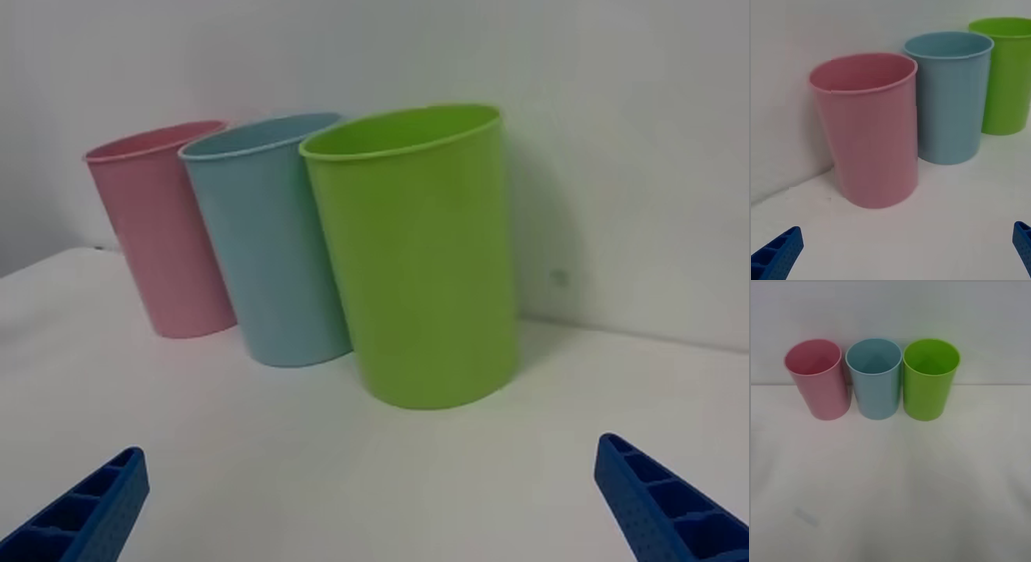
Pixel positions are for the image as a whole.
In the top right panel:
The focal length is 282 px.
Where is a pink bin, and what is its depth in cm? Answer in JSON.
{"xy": [871, 127], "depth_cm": 39.4}
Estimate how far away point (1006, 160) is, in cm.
57.9
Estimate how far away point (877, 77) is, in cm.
50.1
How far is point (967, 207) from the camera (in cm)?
48.1
